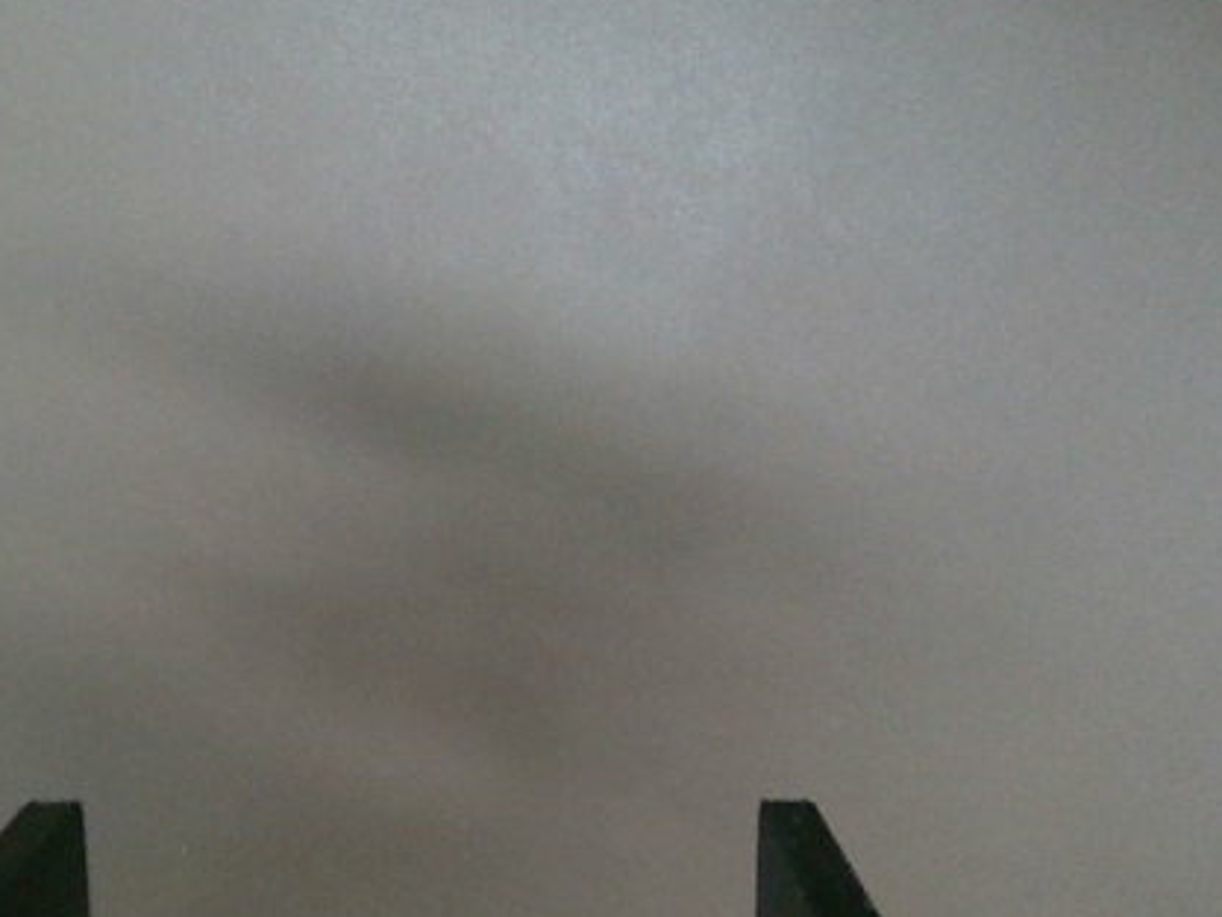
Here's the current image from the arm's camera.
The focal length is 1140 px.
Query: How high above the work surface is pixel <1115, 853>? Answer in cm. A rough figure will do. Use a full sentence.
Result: Measured up from the work surface, pixel <1115, 853> is at 0 cm.
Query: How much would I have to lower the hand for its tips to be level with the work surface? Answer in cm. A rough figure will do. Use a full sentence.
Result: The fingertips are 23 cm off the work surface.
